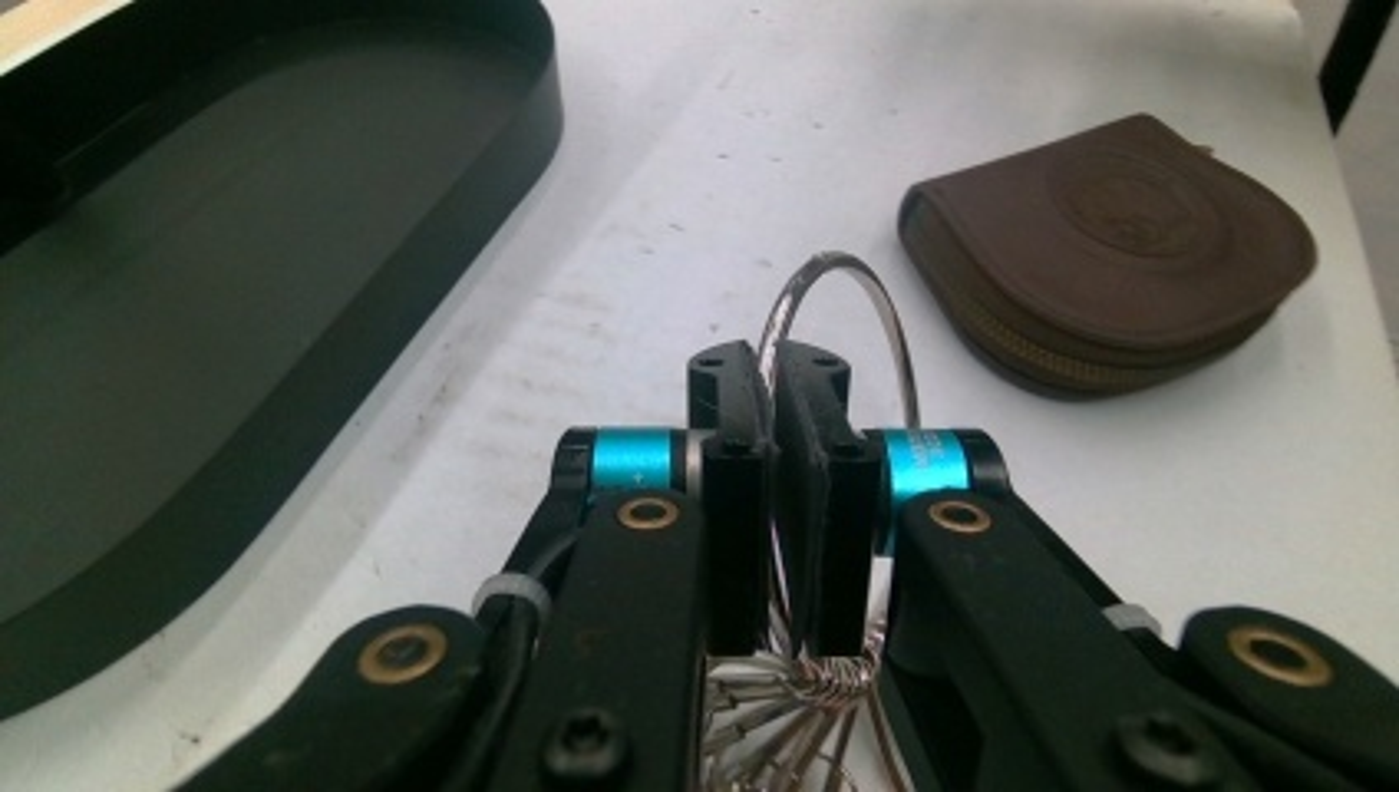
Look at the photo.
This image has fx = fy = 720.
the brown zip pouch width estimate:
0.110 m
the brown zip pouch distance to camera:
0.199 m
